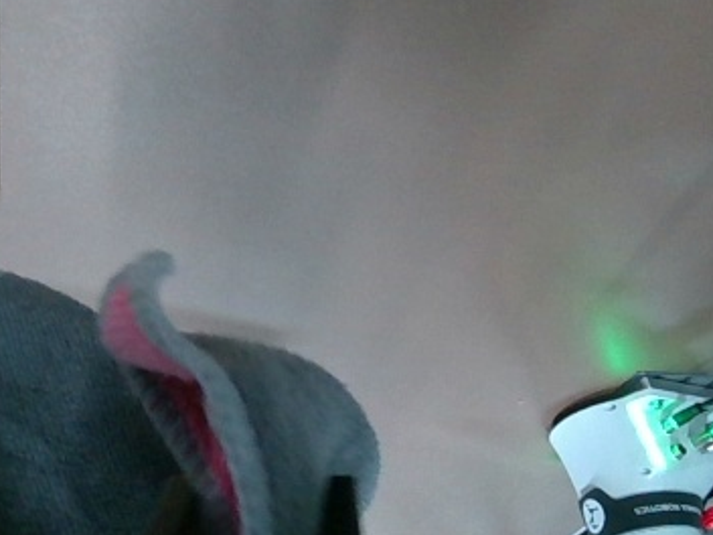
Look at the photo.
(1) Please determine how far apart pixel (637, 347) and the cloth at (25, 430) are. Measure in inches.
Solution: About 30.7 in, straight-line.
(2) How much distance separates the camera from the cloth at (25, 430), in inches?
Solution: That's 6.4 in.
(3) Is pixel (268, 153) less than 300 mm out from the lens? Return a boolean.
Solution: False
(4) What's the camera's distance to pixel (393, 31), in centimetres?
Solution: Roughly 48.6 cm from the viewpoint.
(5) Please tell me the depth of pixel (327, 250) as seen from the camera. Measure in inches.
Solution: The camera is 25.8 in from pixel (327, 250).
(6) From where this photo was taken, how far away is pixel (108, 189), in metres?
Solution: I'd say 0.566 m.
